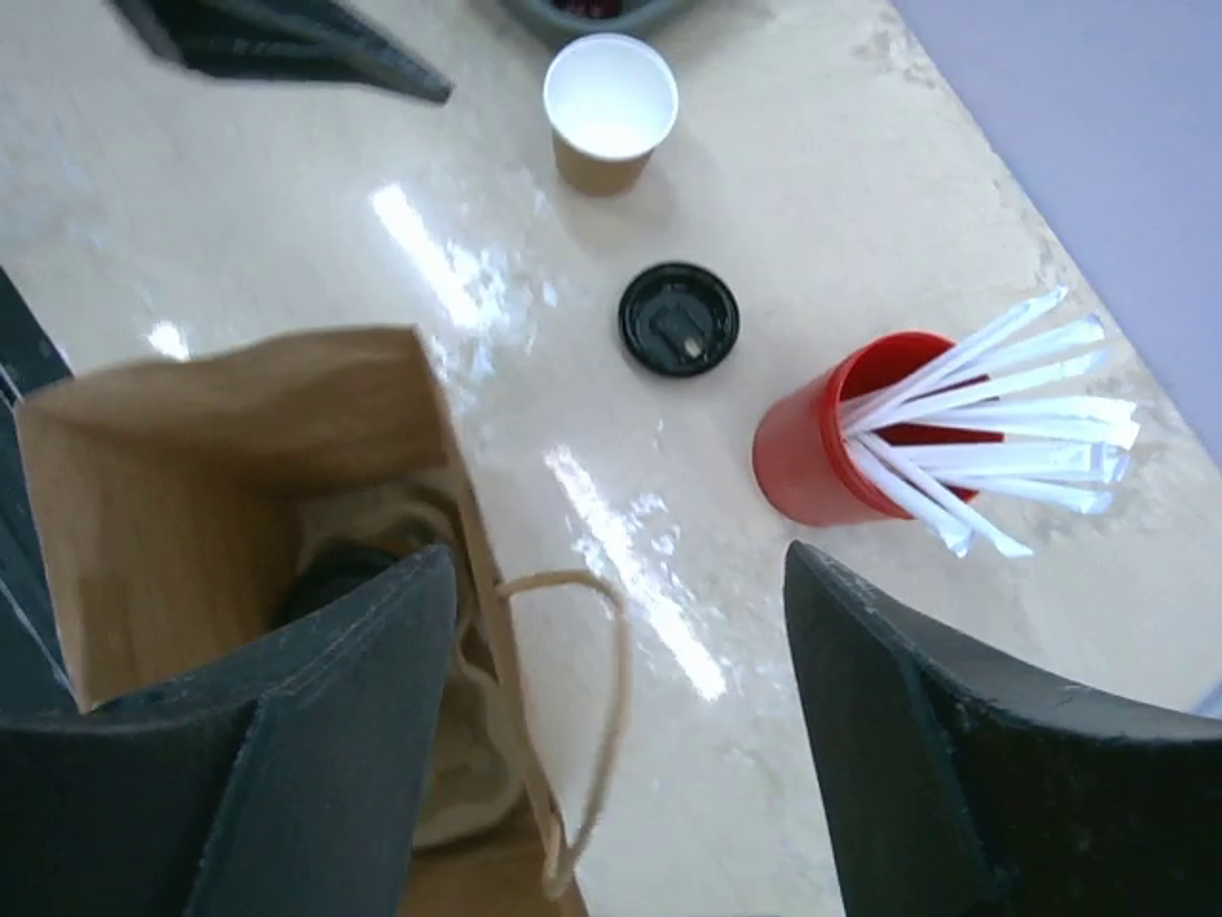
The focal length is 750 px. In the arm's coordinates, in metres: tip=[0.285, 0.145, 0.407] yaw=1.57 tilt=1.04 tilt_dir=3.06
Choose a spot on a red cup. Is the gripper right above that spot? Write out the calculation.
Red cup: pixel (808, 476)
Spot straight below the gripper: (548, 580)
Gap right in the image ≈ 0.159 m
Gap up in the image ≈ 0.064 m
Image right, in the arm's axes = (cos(yaw), sin(yaw)) = (cos(1.57), sin(1.57)) = (0.001, 1.000)
Image up, in the arm's axes = (-sin(yaw), cos(yaw)) = (-1.000, 0.001)
Move = gap right · image right + gap up · image up = 0.159 · (0.001, 1.000) + 0.064 · (-1.000, 0.001) = (-0.064, 0.159) m
Target = tip + move = (0.285, 0.145) + (-0.064, 0.159) = (0.221, 0.304) m
Distance to move = √((-0.064)² + 0.159²) = 0.171 m
Lined up (within 0.02 m)? 0.171 ≥ 0.02, so no
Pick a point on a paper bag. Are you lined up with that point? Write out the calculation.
Paper bag: pixel (172, 472)
Spot straight below the gripper: (548, 580)
Gap right in the image ≈ -0.162 m
Gap up in the image ≈ 0.041 m
Image right, in the arm's axes = (cos(yaw), sin(yaw)) = (cos(1.57), sin(1.57)) = (0.001, 1.000)
Image up, in the arm's axes = (-sin(yaw), cos(yaw)) = (-1.000, 0.001)
Move = gap right · image right + gap up · image up = -0.162 · (0.001, 1.000) + 0.041 · (-1.000, 0.001) = (-0.041, -0.162) m
Target = tip + move = (0.285, 0.145) + (-0.041, -0.162) = (0.244, -0.017) m
Distance to move = √((-0.041)² + (-0.162)²) = 0.167 m
Lined up (within 0.02 m)? 0.167 ≥ 0.02, so no
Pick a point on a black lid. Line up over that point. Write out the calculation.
Black lid: pixel (676, 310)
Spot straight below the gripper: (548, 580)
Gap right in the image ≈ 0.092 m
Gap up in the image ≈ 0.201 m
Image right, in the arm's axes = (cos(yaw), sin(yaw)) = (cos(1.57), sin(1.57)) = (0.001, 1.000)
Image up, in the arm's axes = (-sin(yaw), cos(yaw)) = (-1.000, 0.001)
Move = gap right · image right + gap up · image up = 0.092 · (0.001, 1.000) + 0.201 · (-1.000, 0.001) = (-0.201, 0.092) m
Target = tip + move = (0.285, 0.145) + (-0.201, 0.092) = (0.084, 0.237) m
Distance to move = √((-0.201)² + 0.092²) = 0.221 m
Lined up before moving (within 0.02 m)? 0.221 ≥ 0.02, so no
